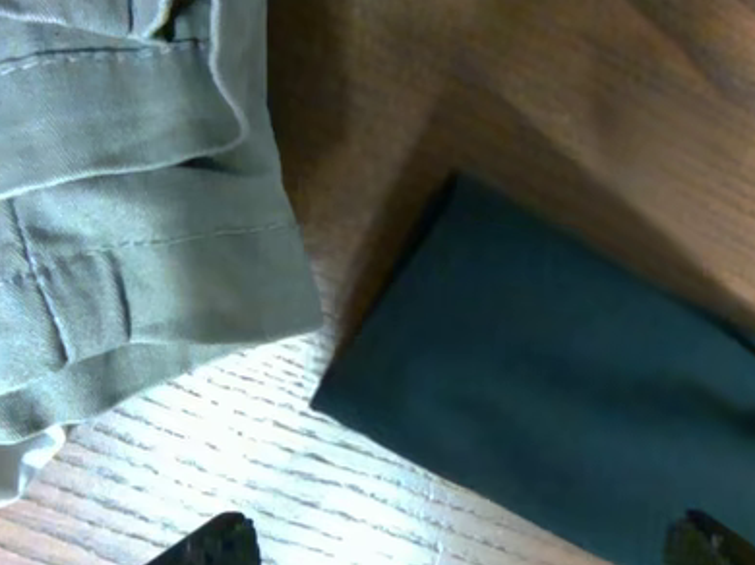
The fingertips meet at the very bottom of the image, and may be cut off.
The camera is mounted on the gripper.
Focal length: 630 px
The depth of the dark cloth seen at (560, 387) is 17.2 cm.
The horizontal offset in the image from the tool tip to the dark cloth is 2.7 cm right.
